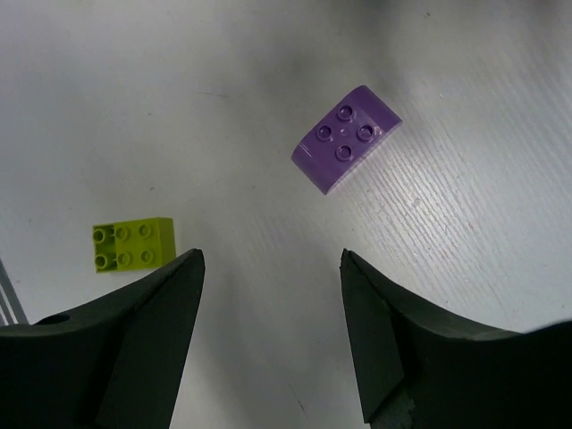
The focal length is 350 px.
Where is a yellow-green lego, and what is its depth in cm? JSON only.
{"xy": [131, 245], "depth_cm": 22.0}
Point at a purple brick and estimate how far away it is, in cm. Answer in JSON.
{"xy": [356, 125], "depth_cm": 19.6}
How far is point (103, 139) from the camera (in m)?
0.248
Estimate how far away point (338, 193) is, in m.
0.216
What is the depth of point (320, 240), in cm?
21.7
